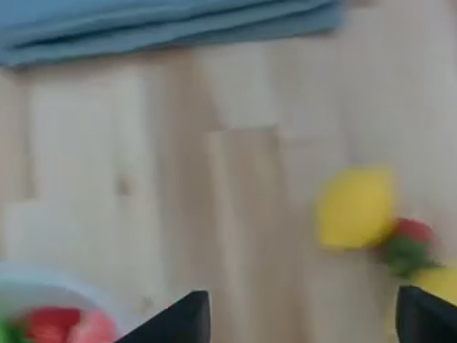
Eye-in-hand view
Q1. How much further along its pointing direction must the tool tip go to reach the level of the red strawberry at (x=50, y=321) (mm)? Number only.
A1. 102

Q2. I'm trying to aim at the red strawberry at (x=50, y=321) — tell me the sideways and up/down shift. (in mm) Number only. Use signs: + is left and down.
A2. 119, 67

